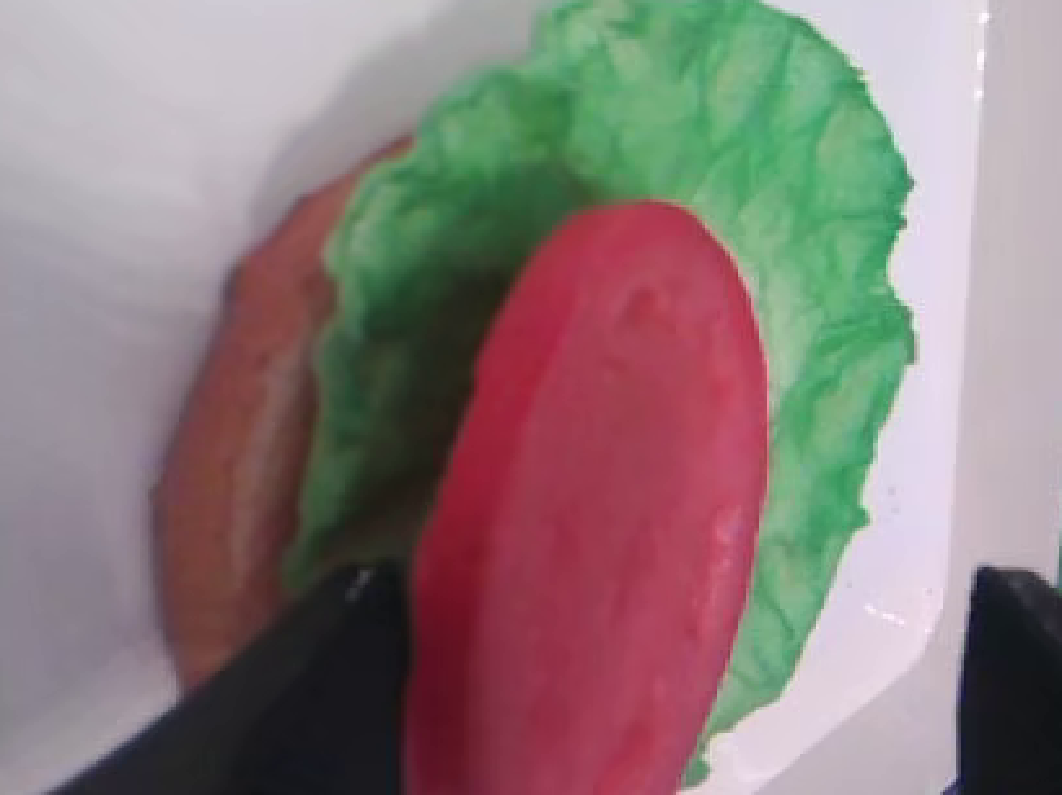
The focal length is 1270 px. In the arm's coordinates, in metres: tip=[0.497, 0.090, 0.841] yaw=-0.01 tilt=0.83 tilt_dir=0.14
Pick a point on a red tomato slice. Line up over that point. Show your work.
Red tomato slice: pixel (599, 534)
Where the gripper would land: (582, 570)
Gap right in the image ≈ 0.004 m
Gap up in the image ≈ 0.003 m
Image right, in the arm's axes = (cos(yaw), sin(yaw)) = (cos(-0.01), sin(-0.01)) = (1.000, -0.010)
Image up, in the arm's axes = (-sin(yaw), cos(yaw)) = (0.010, 1.000)
Move = gap right * image right + gap up * image up = 0.004 * (1.000, -0.010) + 0.003 * (0.010, 1.000) = (0.004, 0.003) m
Target = tip + move = (0.497, 0.090) + (0.004, 0.003) = (0.501, 0.093) m
Distance to move = sqrt(0.004^2 + 0.003^2) = 0.005 m
Lined up already (within 0.02 m)? 0.005 < 0.02, so yes
